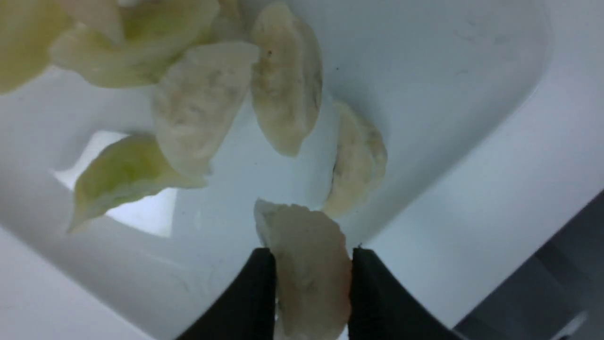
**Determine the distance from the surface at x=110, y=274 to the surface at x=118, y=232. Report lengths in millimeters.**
~21 mm

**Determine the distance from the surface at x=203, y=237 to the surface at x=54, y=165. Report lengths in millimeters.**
~70 mm

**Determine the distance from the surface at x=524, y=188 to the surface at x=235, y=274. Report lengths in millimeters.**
~165 mm

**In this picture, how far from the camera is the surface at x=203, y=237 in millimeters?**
~203 mm

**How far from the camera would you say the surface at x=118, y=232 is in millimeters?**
~191 mm

